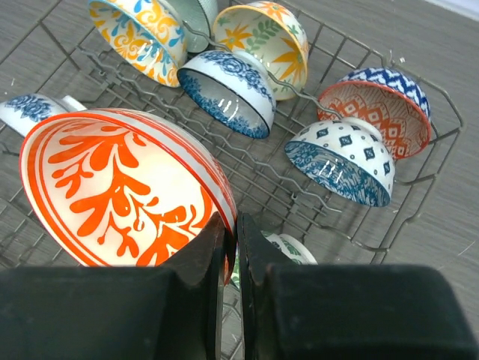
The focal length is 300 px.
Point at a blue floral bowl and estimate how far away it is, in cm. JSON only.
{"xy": [227, 84], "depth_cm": 26.1}
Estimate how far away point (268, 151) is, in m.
0.373
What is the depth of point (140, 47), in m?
0.370
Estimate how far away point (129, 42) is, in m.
0.363
